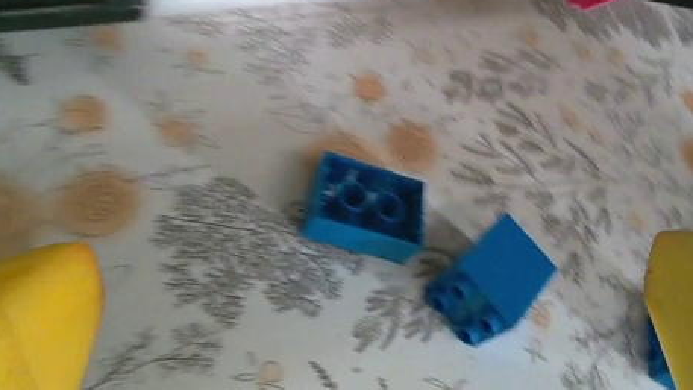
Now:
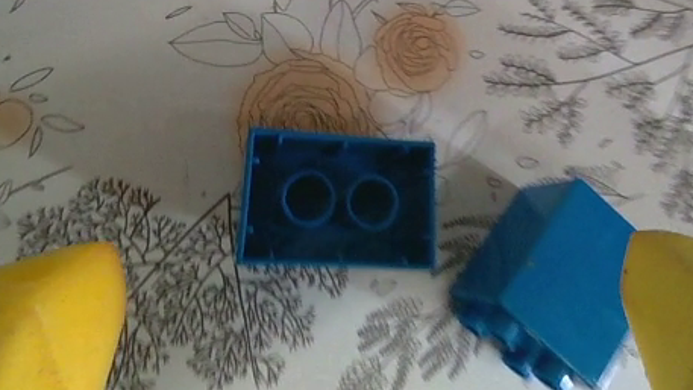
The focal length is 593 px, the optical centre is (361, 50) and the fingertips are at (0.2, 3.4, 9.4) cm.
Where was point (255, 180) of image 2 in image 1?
[324, 179]
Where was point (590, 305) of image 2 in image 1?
[519, 281]
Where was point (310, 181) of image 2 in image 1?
[354, 187]
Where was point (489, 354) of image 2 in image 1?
[446, 332]
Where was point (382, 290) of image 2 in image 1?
[383, 278]
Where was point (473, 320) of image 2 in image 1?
[441, 295]
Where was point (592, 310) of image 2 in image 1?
[520, 284]
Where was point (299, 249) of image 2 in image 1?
[345, 222]
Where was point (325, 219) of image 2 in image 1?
[361, 208]
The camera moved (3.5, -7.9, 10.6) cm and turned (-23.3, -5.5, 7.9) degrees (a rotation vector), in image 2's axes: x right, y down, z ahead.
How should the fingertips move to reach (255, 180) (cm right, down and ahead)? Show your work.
In image 1: (324, 179)
Lens distortion: small
Without the rotation = (324, 179) rotated by (23.3, 5.5, -7.9) degrees = (383, -65)
Disparity in y = -65 - 180 = -245 px
Pixels from centre = -65 - 50 = -115 px
Depth = (focal length * move down - pixels from centre * move ahead) / disparity = (593 * (-7.9) - (-115) * 10.6) / (-245) = (-4684.7 - (-1219)) / (-245) = -3465.7 / (-245) = 14.1 cm
Right of the camera = (x - centre x) * depth / focal length = (255 - 361) * 14.1 / 593 = -2.5 cm
Down from the camera = (y - centre y) * depth / focal length = (180 - 50) * 14.1 / 593 = 3.1 cm
Offset = (right, down, depth) - fingertips = (-2.5, 3.1, 14.1) - (0.2, 3.4, 9.4) = (-2.7, -0.3, 4.7) cm
Between the fingers? no
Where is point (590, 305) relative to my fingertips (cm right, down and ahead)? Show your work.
In image 1: (519, 281)
Lens distortion: small
Without the rotation = (519, 281) rotated by (23.3, 5.5, -7.9) degrees = (584, 6)
Disparity in y = 6 - 305 = -299 px
Pixels from centre = 6 - 50 = -44 px
Depth = (focal length * move down - pixels from centre * move ahead) / disparity = (593 * (-7.9) - (-44) * 10.6) / (-299) = (-4684.7 - (-466.4)) / (-299) = -4218.3 / (-299) = 14.1 cm
Right of the camera = (x - centre x) * depth / focal length = (590 - 361) * 14.1 / 593 = 5.4 cm
Down from the camera = (y - centre y) * depth / focal length = (305 - 50) * 14.1 / 593 = 6.1 cm
Offset = (right, down, depth) - fingertips = (5.4, 6.1, 14.1) - (0.2, 3.4, 9.4) = (5.2, 2.7, 4.7) cm
Between the fingers? no
